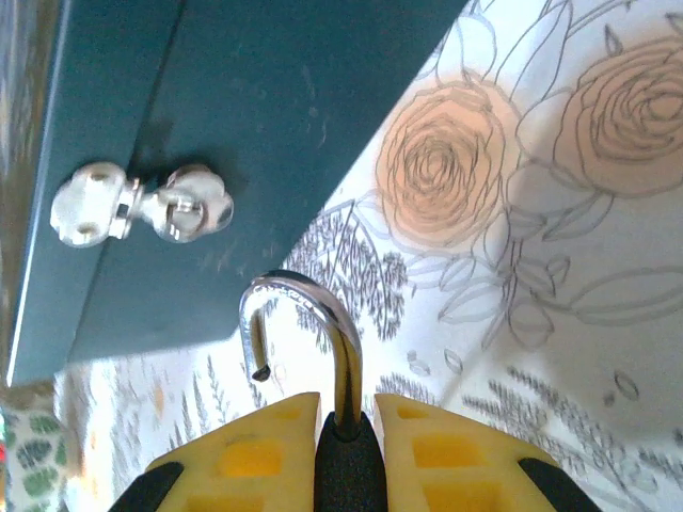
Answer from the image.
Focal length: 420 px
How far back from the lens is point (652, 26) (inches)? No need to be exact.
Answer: 3 inches
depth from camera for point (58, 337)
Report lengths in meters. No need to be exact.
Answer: 0.12 meters
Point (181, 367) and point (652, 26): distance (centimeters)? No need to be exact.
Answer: 22 centimeters
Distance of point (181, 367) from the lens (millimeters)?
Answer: 212 millimeters
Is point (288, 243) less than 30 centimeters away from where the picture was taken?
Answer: Yes
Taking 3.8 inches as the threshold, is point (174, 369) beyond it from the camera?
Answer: Yes
